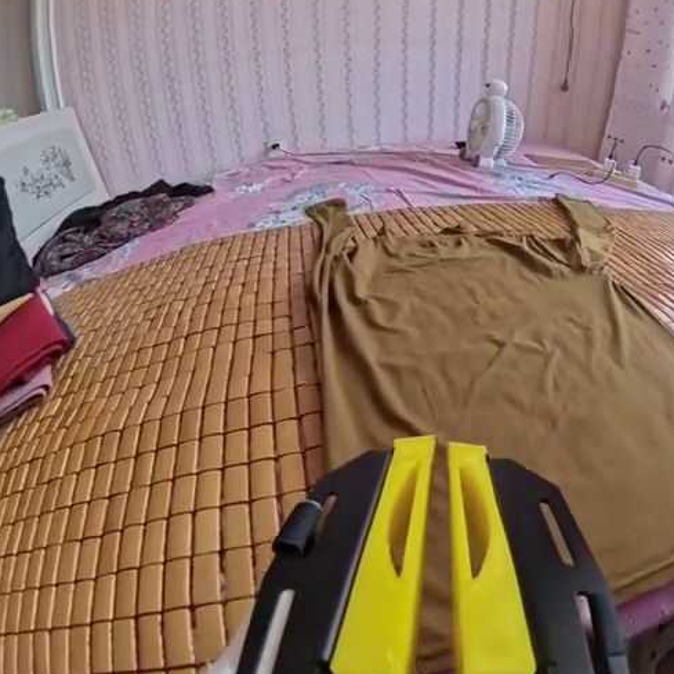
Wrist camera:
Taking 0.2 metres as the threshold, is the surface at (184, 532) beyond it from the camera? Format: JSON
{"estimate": true}

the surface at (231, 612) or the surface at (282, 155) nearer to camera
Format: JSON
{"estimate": "surface at (231, 612)"}

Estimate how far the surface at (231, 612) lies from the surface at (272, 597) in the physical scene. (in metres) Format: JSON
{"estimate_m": 0.209}

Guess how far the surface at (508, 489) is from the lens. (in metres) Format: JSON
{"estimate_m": 0.086}

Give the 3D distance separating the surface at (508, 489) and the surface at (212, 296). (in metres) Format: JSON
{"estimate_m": 0.597}

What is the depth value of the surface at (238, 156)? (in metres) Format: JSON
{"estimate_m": 1.872}

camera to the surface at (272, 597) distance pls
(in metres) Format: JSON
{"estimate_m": 0.067}

